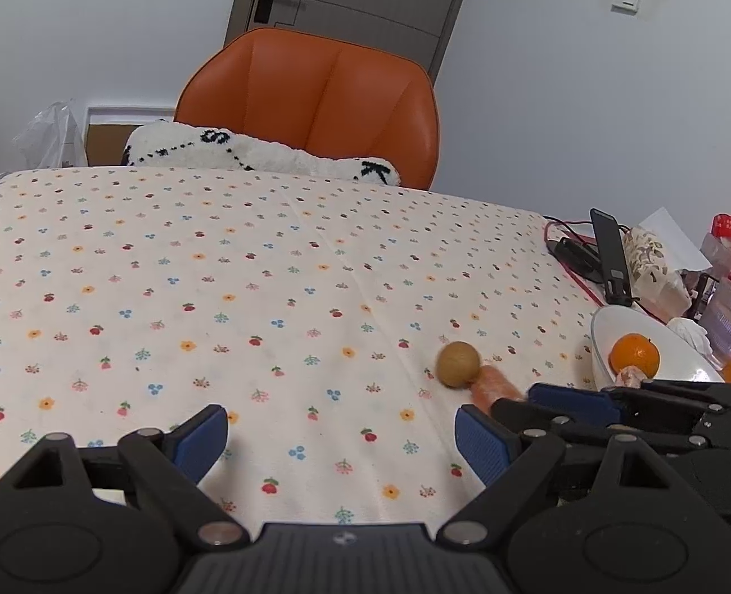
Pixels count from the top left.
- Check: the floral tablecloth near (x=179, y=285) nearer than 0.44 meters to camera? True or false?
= True.
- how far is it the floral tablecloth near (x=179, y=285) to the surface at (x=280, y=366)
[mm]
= 87
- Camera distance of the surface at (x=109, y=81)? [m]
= 1.170
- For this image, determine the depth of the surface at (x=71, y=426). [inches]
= 5.6
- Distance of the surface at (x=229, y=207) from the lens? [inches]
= 13.4
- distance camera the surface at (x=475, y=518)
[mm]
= 63
